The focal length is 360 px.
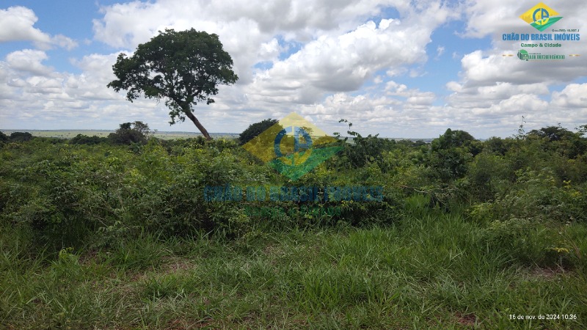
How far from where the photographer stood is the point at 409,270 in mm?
3262

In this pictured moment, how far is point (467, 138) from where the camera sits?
6.73m

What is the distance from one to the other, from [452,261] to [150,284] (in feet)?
9.07

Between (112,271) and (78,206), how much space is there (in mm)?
970

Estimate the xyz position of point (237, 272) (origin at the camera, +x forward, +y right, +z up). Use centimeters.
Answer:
(326, -51, -98)

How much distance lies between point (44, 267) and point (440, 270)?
3879 millimetres

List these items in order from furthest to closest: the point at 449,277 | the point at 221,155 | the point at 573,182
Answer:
1. the point at 573,182
2. the point at 221,155
3. the point at 449,277

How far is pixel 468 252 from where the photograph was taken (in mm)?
3564

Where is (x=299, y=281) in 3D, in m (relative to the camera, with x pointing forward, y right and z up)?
(3.09, 0.05, -1.02)

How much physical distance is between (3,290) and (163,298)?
4.69 feet

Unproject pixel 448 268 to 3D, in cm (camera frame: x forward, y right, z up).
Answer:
(332, 144, -97)

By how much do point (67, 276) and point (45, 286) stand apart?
0.21m

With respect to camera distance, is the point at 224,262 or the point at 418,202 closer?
the point at 224,262

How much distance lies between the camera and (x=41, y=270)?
3484 millimetres

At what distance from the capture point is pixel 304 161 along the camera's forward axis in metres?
5.29

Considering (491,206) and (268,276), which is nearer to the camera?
(268,276)

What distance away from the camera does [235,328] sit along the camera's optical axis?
8.41 feet

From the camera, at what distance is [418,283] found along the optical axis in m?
3.11

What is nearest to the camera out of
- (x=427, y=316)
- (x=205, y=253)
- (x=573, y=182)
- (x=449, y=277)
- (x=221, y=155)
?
(x=427, y=316)

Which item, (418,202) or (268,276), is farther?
(418,202)

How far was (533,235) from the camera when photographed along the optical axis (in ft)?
11.9

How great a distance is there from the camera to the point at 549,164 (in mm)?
6637

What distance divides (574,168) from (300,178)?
5636mm
